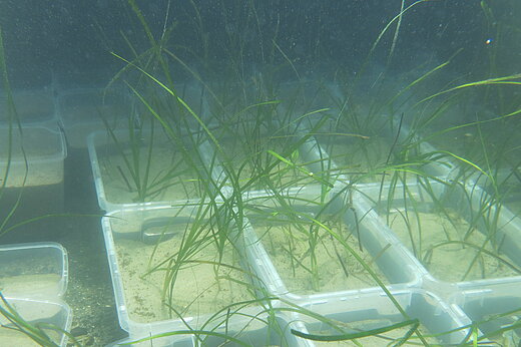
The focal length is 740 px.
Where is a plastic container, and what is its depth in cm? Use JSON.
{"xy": [327, 248], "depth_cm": 121.8}
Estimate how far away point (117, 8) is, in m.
1.530
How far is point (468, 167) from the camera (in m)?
1.323
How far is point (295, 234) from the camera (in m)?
1.220
